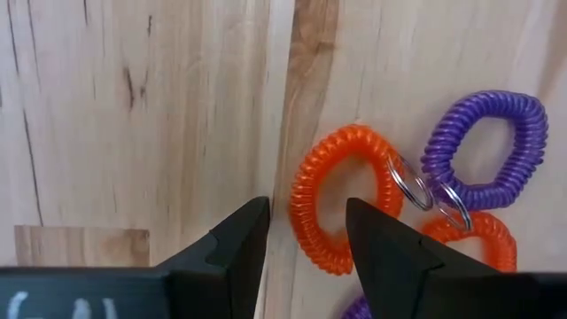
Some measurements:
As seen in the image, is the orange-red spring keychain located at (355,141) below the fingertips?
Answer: No
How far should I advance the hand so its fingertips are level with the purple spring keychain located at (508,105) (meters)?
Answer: 0.009 m
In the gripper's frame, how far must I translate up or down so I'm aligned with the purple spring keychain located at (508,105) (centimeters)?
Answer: Up 3.9 cm
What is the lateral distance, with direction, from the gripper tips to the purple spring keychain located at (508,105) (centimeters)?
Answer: Right 7.2 cm
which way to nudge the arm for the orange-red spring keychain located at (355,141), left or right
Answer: Right
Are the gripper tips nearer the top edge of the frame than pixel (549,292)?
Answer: Yes
